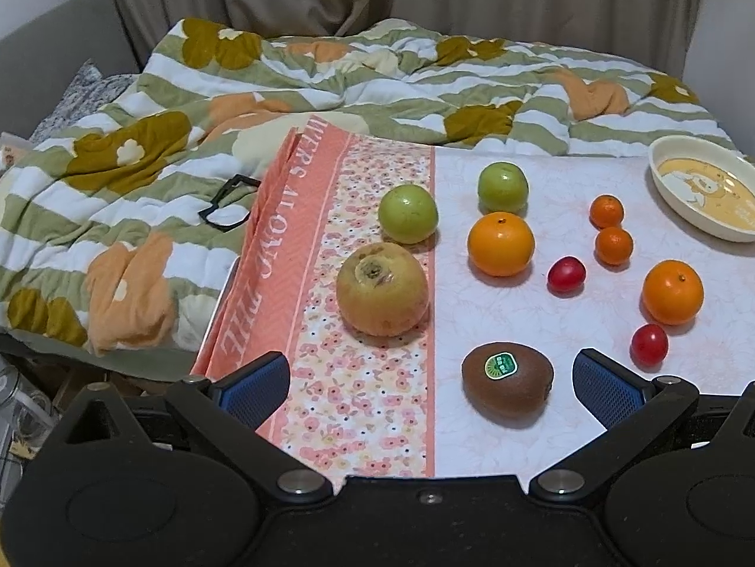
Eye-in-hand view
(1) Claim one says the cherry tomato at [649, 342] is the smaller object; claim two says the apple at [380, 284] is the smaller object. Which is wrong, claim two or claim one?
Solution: claim two
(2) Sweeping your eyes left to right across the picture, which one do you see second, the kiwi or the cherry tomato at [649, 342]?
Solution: the cherry tomato
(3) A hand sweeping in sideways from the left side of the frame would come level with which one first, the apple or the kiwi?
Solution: the apple
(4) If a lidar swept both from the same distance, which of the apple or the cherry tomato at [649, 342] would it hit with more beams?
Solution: the apple
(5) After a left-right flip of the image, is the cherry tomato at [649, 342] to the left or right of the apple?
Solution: left
